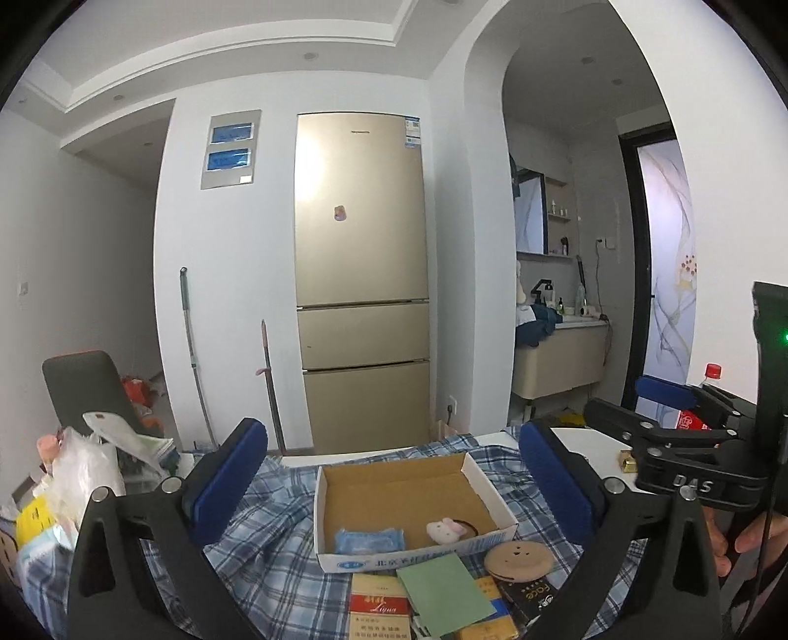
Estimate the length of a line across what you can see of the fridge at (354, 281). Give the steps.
Real span ≈ 51.2 cm
Edge pixels: (296, 284), (427, 278)
Span in pixels = √((427 − 296)² + (284 − 278)²) = 131 px
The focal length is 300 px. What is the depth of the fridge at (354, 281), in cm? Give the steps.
Depth = focal length × real span ÷ span in pixels = 300 × 51.2 ÷ 131 = 117.3 cm
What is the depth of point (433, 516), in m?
0.366
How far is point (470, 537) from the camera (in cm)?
31.7
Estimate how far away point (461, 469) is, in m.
0.466
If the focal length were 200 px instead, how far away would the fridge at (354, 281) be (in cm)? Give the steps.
Depth = focal length × real span ÷ span in pixels = 200 × 51.2 ÷ 131 = 78.2 cm
